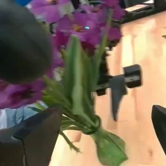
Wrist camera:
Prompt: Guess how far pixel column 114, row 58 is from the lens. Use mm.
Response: 551 mm.

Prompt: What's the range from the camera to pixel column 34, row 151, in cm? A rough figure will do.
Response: 7 cm.

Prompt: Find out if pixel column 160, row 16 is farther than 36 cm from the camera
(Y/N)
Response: Y.

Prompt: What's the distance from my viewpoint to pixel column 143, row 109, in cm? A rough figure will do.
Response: 35 cm.

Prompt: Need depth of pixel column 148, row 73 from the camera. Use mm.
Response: 425 mm.

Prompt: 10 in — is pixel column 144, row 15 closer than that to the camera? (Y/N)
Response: N.

